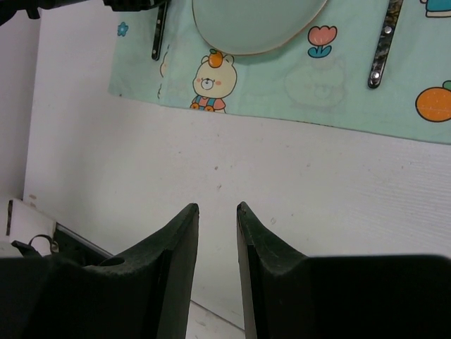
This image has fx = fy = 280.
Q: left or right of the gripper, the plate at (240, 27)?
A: Hmm, right.
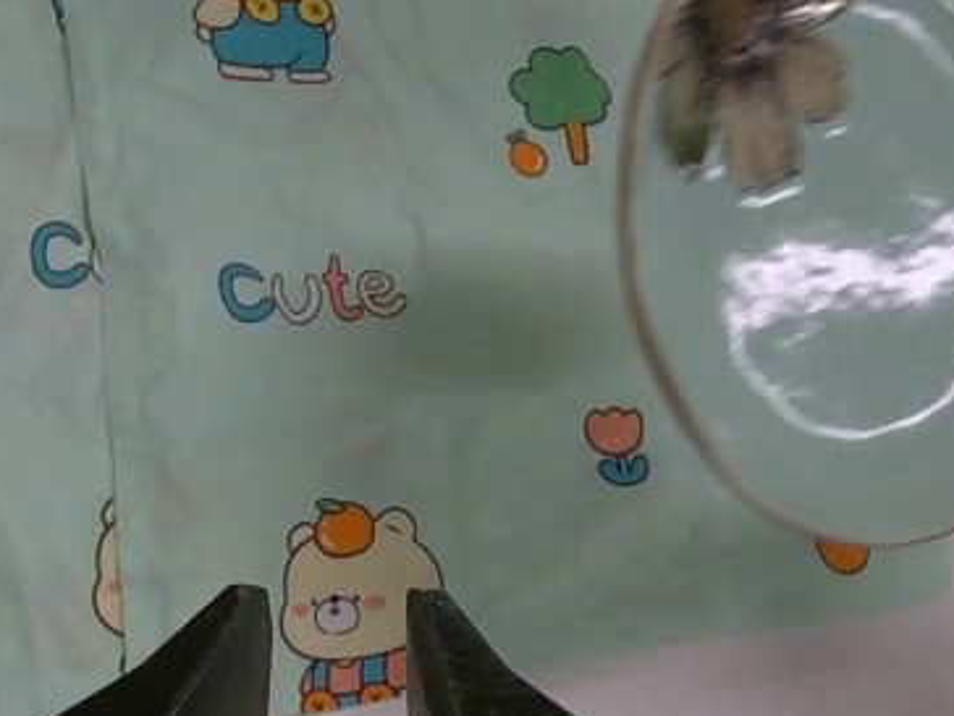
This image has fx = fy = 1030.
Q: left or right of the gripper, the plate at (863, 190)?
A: Hmm, right.
